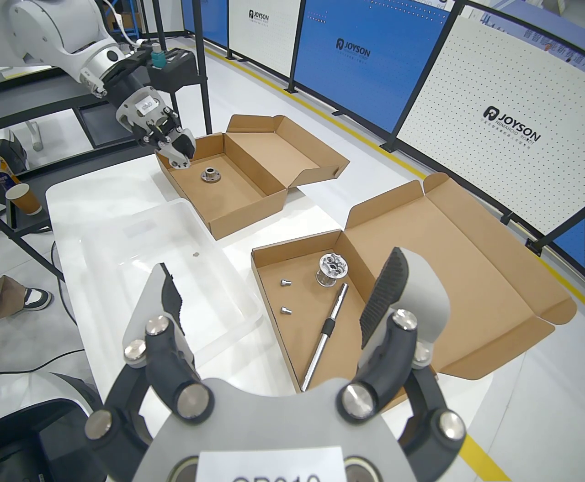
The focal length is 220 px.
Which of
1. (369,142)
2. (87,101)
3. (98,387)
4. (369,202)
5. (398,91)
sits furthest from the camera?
(369,142)

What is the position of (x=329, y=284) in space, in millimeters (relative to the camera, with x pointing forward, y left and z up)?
(458, -87, -96)

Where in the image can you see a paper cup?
[23, 198]

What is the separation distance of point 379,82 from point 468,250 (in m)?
1.942

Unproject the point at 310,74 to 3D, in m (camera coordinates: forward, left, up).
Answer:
(2.137, -0.233, 1.668)

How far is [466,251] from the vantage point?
0.415 meters

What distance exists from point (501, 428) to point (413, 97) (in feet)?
6.808

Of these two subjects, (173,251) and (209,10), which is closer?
(173,251)

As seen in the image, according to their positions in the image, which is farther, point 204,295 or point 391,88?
point 391,88

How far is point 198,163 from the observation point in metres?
0.651

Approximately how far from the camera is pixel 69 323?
32.47 inches

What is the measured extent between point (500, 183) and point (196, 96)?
8.862 ft

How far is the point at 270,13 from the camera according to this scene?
2111 millimetres

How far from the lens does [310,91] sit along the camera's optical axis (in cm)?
222.9

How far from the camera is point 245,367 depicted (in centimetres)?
35.9

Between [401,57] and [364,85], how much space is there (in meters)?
0.347

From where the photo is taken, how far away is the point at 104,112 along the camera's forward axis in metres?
1.583

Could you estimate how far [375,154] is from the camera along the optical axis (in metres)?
1.880
